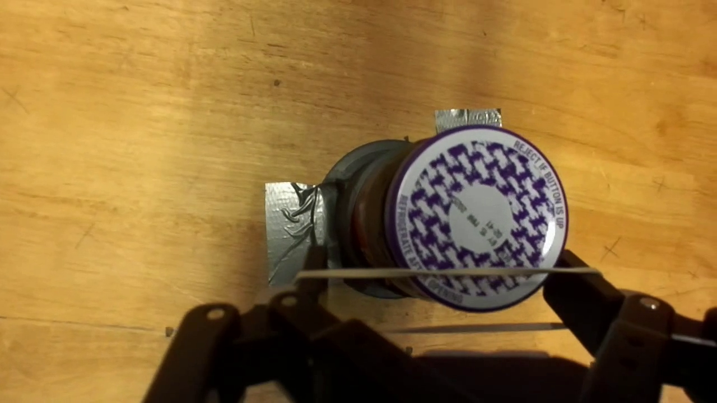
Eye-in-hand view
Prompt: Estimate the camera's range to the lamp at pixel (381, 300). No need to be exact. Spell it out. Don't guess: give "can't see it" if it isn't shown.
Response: can't see it

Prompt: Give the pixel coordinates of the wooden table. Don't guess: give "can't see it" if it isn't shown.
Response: (128, 167)

